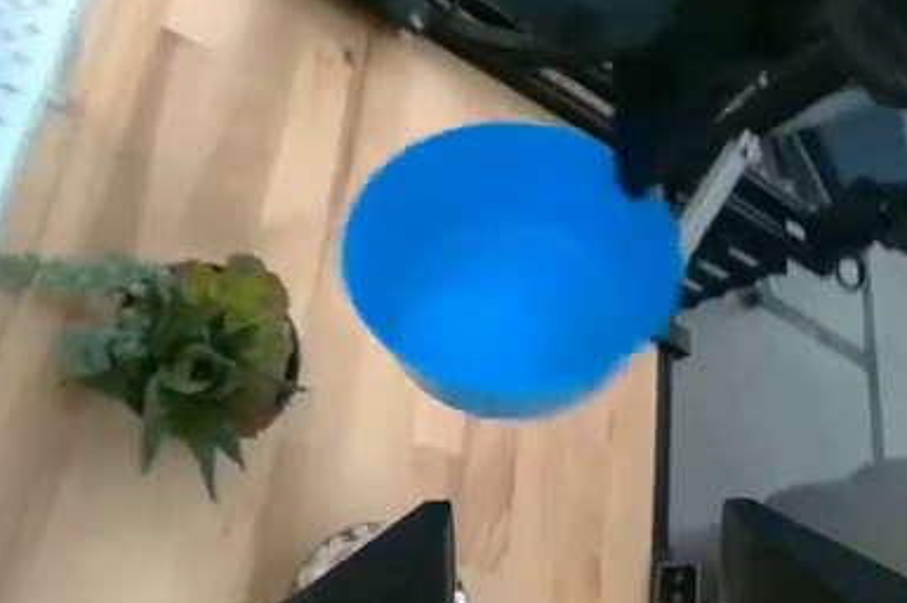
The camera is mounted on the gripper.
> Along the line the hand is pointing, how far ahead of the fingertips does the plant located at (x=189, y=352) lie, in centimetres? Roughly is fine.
approximately 25 centimetres
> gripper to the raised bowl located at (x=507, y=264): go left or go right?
left
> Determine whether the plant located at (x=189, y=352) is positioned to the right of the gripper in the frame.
no
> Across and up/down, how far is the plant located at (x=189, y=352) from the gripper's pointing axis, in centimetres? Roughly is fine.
17 centimetres left and 4 centimetres down
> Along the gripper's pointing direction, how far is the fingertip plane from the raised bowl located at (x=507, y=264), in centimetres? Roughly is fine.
approximately 22 centimetres
